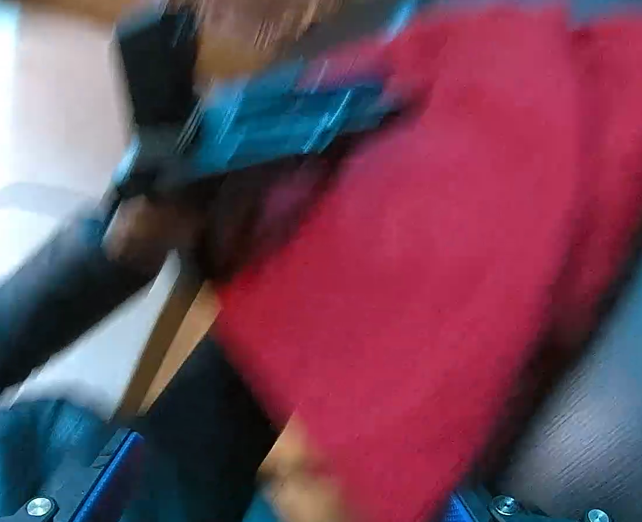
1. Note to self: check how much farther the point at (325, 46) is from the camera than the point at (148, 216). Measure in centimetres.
25.3cm
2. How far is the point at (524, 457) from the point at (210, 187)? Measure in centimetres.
20.4cm
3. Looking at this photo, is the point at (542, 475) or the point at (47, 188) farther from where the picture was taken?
the point at (47, 188)
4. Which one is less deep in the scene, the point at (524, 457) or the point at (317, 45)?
the point at (524, 457)
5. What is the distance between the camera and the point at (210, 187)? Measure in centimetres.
20.6cm
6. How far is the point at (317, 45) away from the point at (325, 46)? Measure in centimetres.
5.0cm
